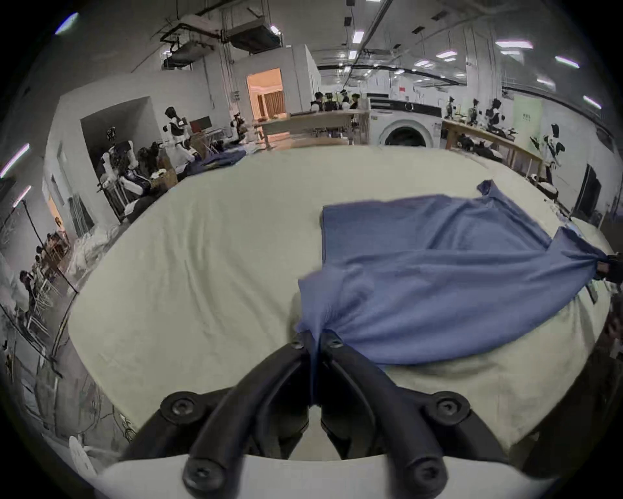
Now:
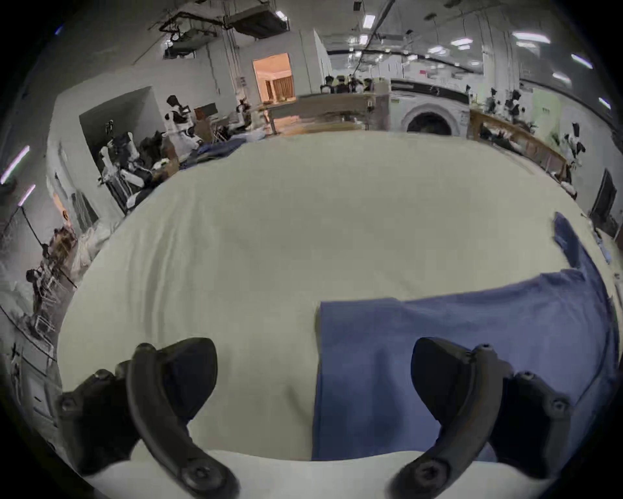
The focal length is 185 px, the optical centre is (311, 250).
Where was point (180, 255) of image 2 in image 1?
[213, 223]
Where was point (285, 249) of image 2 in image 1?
[287, 214]
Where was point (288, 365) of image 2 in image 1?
[291, 259]
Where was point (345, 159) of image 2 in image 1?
[326, 167]
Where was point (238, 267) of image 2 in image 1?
[258, 224]
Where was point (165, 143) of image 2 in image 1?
[161, 154]
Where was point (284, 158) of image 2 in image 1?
[281, 166]
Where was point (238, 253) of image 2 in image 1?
[257, 218]
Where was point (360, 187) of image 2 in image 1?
[334, 183]
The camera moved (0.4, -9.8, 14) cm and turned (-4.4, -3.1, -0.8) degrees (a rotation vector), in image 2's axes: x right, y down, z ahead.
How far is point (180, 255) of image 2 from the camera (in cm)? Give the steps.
Same point in image 1: (213, 223)
Lens distortion: too large to triangulate
Depth ≈ 23.6 cm
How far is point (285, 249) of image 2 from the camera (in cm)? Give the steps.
Same point in image 1: (287, 214)
Lens distortion: small
Corrected for the turn = (287, 214) rotated by (4.4, 3.1, 0.8) degrees = (297, 199)
Disparity in y = 199 - 249 = -50 px
Pixels from centre = 199 - 250 = -51 px
Depth = (focal length · move down - pixels from centre · move ahead) / disparity = (185 · (-9.8) - (-51) · 14) / (-50) = (-1813 - (-714)) / (-50) = -1099 / (-50) = 22.0 cm
